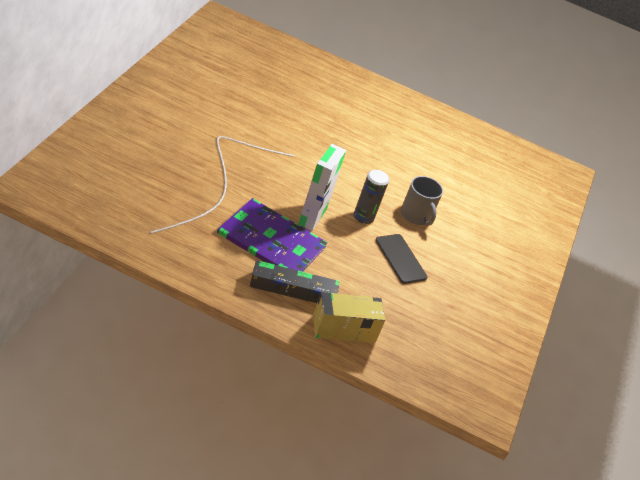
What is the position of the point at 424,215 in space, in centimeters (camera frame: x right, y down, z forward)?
(25.3, -5.9, 228.0)

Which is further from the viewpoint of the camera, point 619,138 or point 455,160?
point 619,138

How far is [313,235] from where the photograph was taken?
2.16 m

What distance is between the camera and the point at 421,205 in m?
2.26

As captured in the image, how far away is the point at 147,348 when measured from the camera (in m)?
2.61

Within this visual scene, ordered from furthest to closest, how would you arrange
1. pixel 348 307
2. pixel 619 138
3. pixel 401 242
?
pixel 619 138 → pixel 401 242 → pixel 348 307

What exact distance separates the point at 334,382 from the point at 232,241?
747 millimetres

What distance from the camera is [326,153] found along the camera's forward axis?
6.904 feet

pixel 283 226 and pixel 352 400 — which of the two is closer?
pixel 283 226

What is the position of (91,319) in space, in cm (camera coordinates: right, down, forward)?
(-64.0, 22.3, 263.6)

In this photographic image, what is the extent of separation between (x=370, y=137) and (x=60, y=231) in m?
0.89

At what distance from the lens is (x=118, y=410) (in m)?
2.45

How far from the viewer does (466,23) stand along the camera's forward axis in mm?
4385

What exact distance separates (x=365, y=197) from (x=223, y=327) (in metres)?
0.74

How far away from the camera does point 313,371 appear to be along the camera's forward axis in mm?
2694

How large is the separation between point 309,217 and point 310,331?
0.32 meters

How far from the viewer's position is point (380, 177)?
2.18 m

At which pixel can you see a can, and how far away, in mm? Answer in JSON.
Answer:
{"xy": [371, 196], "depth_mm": 2190}
